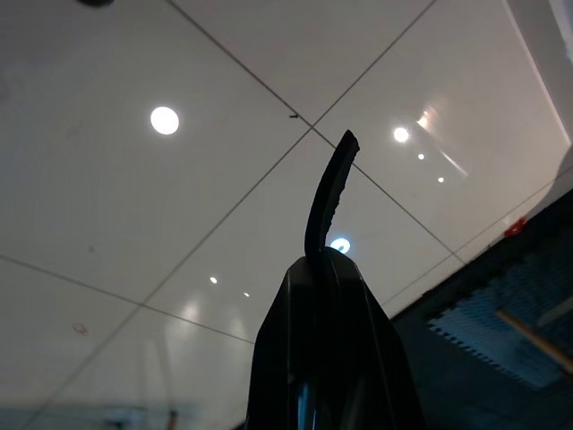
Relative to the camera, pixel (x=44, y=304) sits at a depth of 0.87 m.
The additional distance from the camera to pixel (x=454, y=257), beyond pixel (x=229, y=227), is 0.23 m.
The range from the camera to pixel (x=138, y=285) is 0.86 m.
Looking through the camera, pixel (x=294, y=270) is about 0.09 m away.
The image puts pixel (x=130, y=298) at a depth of 0.89 m.
